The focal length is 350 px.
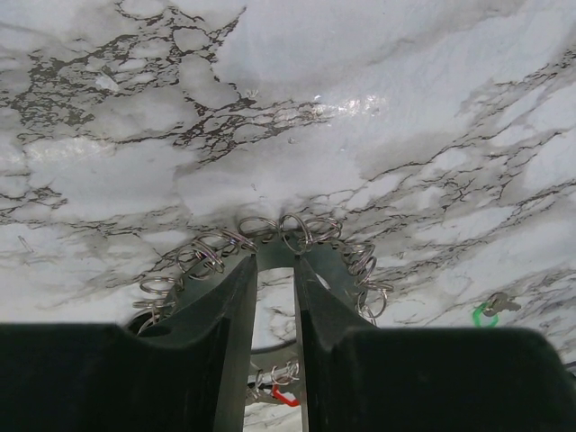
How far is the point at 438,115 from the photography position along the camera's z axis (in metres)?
0.178

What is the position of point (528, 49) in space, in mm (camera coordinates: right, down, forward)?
(115, -83, 169)

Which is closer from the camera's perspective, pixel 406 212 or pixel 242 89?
pixel 242 89

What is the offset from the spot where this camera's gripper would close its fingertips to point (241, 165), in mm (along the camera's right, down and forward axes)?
(-17, -45, 17)

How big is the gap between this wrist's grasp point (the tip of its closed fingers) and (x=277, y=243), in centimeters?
4.9

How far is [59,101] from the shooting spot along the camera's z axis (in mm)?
131

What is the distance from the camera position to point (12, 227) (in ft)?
0.508

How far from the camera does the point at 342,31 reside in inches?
5.58

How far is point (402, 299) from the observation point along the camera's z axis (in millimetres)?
271

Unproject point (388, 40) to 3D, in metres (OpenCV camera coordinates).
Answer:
(0.042, -0.076, 0.149)

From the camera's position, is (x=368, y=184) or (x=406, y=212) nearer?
(x=368, y=184)

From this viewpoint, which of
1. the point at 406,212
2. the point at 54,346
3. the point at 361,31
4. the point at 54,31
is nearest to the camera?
the point at 54,346

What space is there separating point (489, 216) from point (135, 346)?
0.251 metres

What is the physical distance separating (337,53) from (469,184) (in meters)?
0.123

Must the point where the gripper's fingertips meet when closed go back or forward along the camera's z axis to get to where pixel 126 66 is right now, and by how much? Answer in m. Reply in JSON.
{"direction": "back", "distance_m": 0.020}

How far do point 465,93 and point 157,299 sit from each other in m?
0.200

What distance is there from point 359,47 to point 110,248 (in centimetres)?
15.0

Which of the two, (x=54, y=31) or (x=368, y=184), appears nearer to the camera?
(x=54, y=31)

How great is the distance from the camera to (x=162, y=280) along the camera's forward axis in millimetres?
196

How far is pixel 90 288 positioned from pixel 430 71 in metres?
0.203

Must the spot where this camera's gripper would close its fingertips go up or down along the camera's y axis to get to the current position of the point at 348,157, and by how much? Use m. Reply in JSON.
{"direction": "up", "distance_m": 0.050}

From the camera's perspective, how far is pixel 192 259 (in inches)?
7.61

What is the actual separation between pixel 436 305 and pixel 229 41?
0.834 feet

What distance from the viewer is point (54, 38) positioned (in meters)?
0.119

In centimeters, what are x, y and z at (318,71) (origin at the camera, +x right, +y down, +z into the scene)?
(1.2, -6.3, 14.9)

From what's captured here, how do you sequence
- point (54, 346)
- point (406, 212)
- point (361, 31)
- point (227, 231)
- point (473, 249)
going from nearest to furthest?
point (54, 346), point (361, 31), point (227, 231), point (406, 212), point (473, 249)

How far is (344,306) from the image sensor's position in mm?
93
